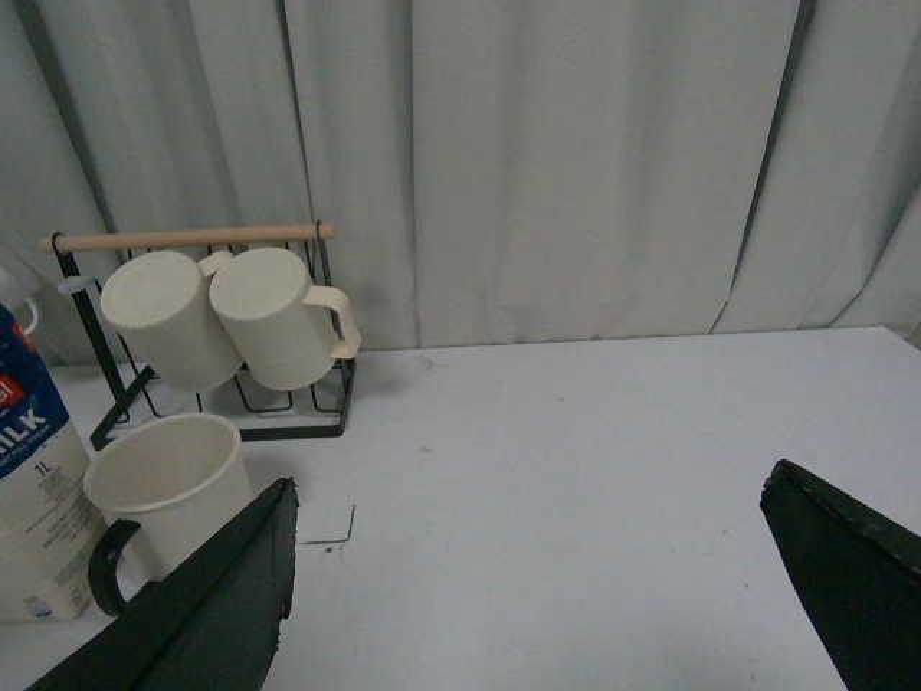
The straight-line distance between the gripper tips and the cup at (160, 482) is 38 cm.
